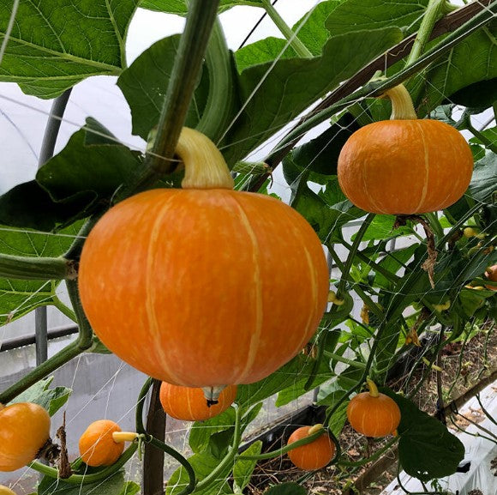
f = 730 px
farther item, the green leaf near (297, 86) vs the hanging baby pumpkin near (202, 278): the green leaf
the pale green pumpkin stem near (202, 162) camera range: 14.3in
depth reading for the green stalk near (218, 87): 15.4in
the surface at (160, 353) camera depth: 13.5in
